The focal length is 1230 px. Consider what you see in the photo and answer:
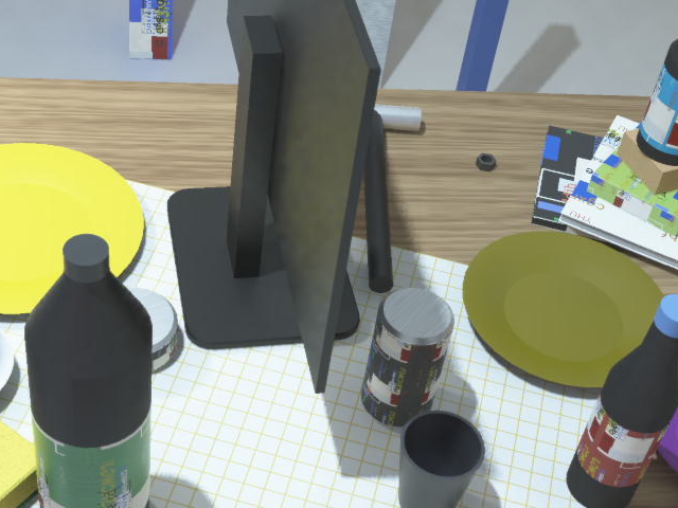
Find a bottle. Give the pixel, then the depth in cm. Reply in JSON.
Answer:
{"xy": [90, 385], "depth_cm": 82.9}

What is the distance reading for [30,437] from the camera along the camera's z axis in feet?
3.488

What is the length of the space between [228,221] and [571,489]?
0.420 metres

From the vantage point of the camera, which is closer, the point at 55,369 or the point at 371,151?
the point at 55,369

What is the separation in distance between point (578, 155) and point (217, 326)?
498 millimetres

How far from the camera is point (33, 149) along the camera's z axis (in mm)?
1309

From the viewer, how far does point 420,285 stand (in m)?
1.252

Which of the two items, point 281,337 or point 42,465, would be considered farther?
point 281,337

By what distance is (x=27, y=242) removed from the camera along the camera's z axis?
1.223 metres

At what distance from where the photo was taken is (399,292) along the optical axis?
42.12 inches

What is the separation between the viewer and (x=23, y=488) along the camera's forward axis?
3.275 ft

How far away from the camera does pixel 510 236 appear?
129.1 centimetres

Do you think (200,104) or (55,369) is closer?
(55,369)

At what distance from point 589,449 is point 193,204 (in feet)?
1.588

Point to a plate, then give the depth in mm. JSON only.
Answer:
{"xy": [10, 223], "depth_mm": 1239}

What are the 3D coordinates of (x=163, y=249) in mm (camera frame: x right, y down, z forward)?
(-177, -5, 1245)

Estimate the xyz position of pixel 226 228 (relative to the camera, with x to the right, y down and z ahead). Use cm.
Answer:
(-11.6, -2.7, 126.3)

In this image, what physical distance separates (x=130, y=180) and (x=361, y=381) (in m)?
0.354

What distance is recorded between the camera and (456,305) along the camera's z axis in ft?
4.061

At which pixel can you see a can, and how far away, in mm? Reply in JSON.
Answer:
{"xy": [406, 355], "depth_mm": 1045}
